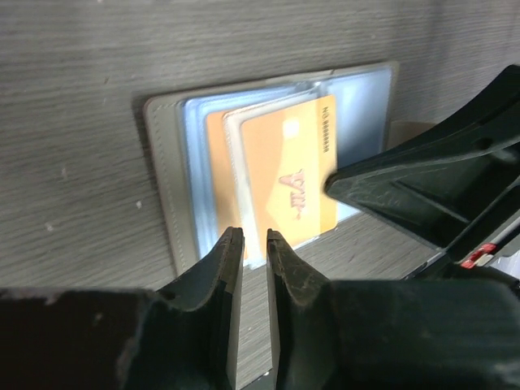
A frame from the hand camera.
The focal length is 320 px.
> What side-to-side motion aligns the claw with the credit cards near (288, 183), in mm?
Roughly 19 millimetres right.
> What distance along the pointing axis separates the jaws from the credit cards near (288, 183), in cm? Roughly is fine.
About 4 centimetres, forward only.
